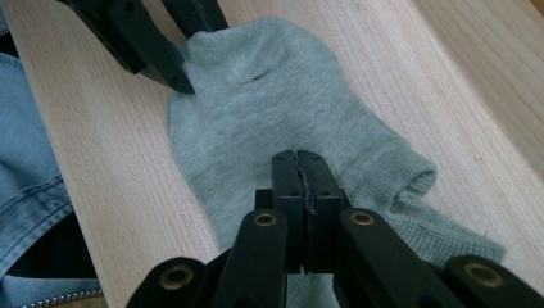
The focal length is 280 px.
> Which object lies further away from the lens, pixel column 435, row 234 or pixel column 286, row 205? Tell me briefly.
The more distant is pixel column 435, row 234.
> State how much farther from the camera pixel column 31, row 18 is than pixel column 467, row 164. Tell me briefly.
Just about 2.5 cm.
> Camera-to-pixel column 267, row 99 range? Tell me briefly.
Roughly 10.6 cm.
> What distance separates pixel column 418, row 234 from the camera? Tell me briefly.
Approximately 8.8 cm.
> What's the range from the camera to pixel column 507, row 87? Tell me briefly.
Depth: 11.5 cm.
> Not the pixel distance, the real one: how far is pixel column 286, row 205 from pixel column 467, row 164? Tell me briefly.
It's about 8.9 cm.
> Distance from pixel column 507, row 87 to pixel column 31, row 18? Tell me briefly.
Approximately 22.0 cm.
> Between pixel column 435, row 234 and pixel column 267, row 99, what's the distance? Tell me briefly.
Approximately 7.2 cm.
